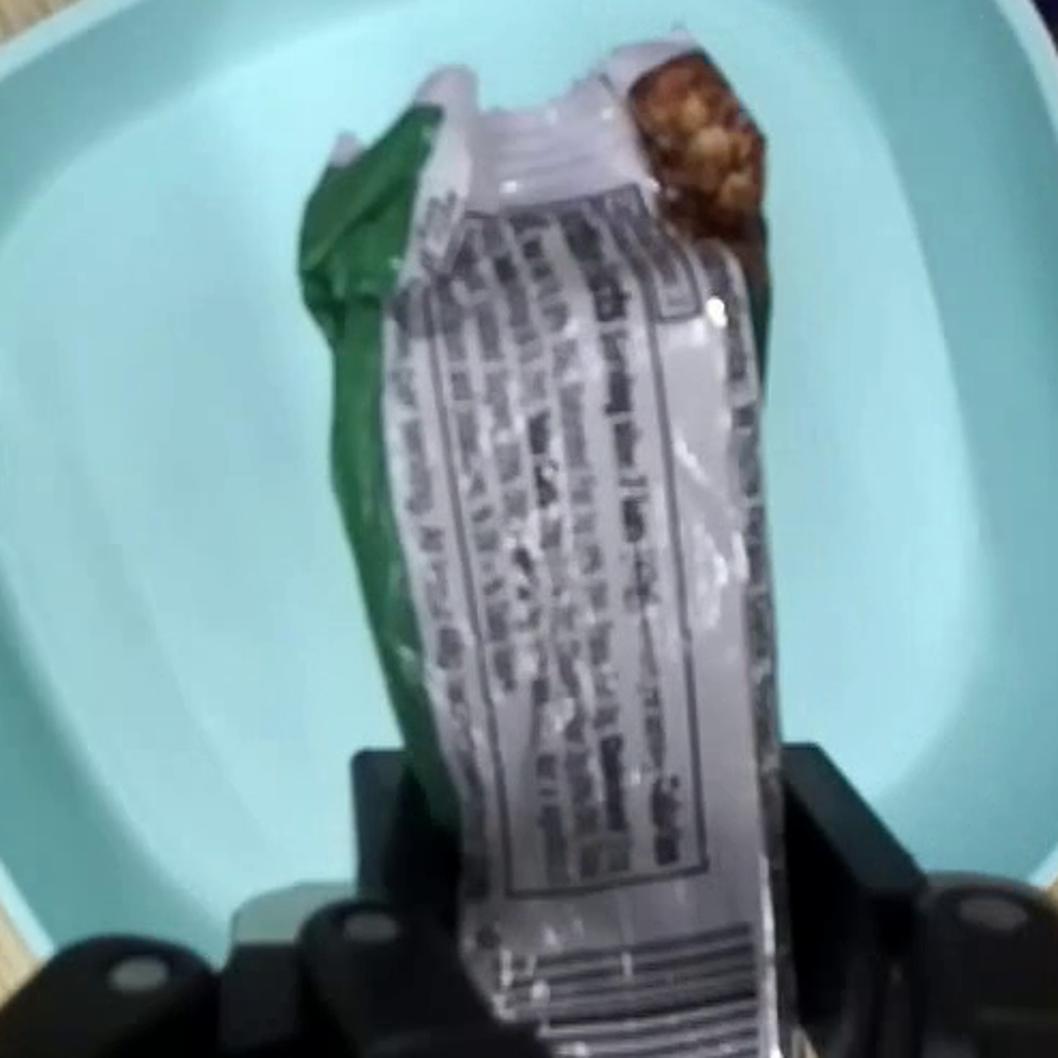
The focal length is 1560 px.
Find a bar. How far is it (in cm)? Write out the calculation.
Location: (583, 551)
Opposite edges: (372, 634), (772, 614)
Apparent size = sqrt((772 - 372)**2 + (634 - 614)**2) = 400 px
Real size ~ 3.5 cm
Distance = focal length * real size / apparent size = 1560 * 3.5 / 400 = 13.7 cm
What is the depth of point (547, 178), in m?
0.140
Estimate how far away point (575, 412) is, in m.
0.131
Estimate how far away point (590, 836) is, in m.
0.146
